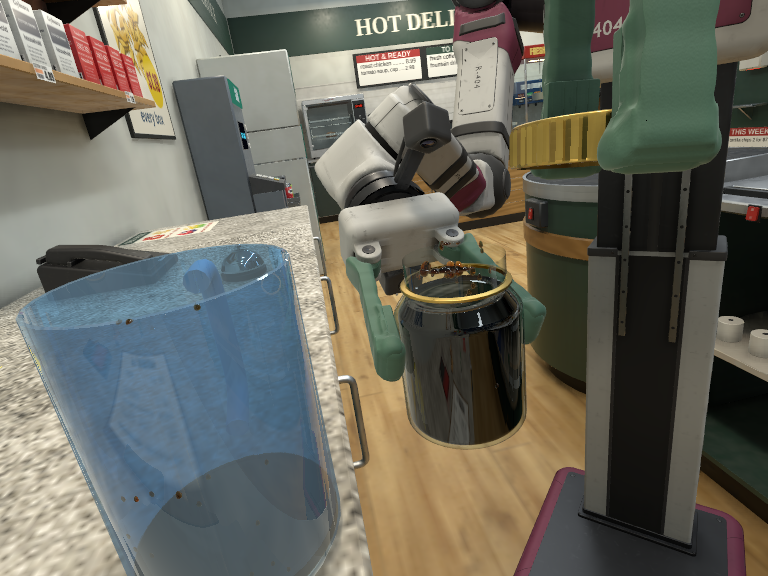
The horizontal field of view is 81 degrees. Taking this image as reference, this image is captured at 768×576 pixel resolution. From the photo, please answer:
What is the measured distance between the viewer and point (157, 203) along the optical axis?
193.4cm

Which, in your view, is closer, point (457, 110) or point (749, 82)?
point (457, 110)

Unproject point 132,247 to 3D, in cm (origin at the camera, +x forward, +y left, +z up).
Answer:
(133.3, 74.9, 12.1)

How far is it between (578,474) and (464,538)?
15.28 inches

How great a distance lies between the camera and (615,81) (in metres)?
0.130

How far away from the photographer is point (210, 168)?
8.785 ft

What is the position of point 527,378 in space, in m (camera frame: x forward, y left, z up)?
(2.017, -0.647, -0.408)

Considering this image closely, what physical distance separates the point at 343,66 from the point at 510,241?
4.003 meters

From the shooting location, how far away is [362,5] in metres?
6.303

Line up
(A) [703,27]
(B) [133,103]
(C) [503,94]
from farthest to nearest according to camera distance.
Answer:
(B) [133,103], (C) [503,94], (A) [703,27]

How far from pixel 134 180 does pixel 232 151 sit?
1.035 m

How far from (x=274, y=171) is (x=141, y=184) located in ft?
6.420

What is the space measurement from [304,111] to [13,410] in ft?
20.025

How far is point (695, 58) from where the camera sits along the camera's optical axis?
0.116m

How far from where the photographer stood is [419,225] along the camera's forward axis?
12.73 inches

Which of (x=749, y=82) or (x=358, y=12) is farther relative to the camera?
(x=358, y=12)

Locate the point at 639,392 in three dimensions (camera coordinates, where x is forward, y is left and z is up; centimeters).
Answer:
(85.9, -49.0, -20.0)

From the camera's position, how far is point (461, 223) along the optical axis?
15.964ft

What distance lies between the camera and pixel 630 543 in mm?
945

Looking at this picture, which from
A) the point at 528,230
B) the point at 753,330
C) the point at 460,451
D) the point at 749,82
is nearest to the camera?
the point at 753,330

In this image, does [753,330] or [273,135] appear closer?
[753,330]

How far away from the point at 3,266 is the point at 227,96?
1.973m

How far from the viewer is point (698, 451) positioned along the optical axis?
83.5 cm
